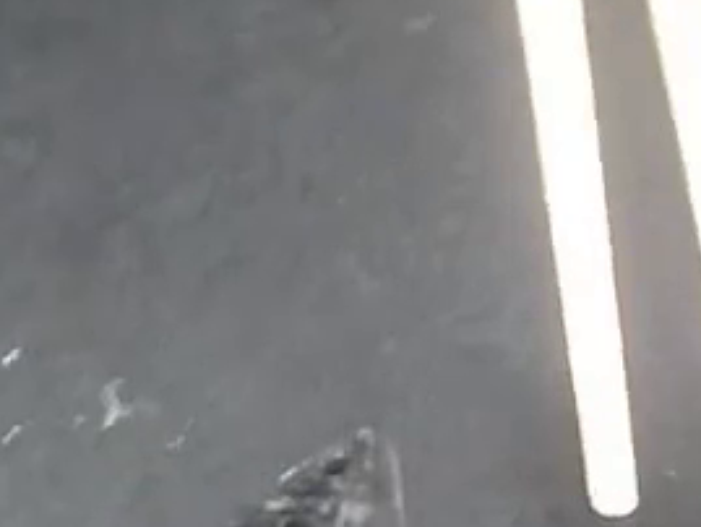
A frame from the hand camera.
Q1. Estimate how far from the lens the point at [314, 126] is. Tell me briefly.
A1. The point at [314, 126] sits about 15.3cm away.

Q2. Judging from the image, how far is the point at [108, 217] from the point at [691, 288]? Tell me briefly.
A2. Looks like 7.9cm.

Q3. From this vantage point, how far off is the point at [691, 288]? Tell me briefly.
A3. 16.1cm.

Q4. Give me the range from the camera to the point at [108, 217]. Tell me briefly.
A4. Around 15.6cm.

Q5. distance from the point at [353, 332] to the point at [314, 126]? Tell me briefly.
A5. 2.9cm or so.

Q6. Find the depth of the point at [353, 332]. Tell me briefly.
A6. Roughly 16.2cm from the viewpoint.

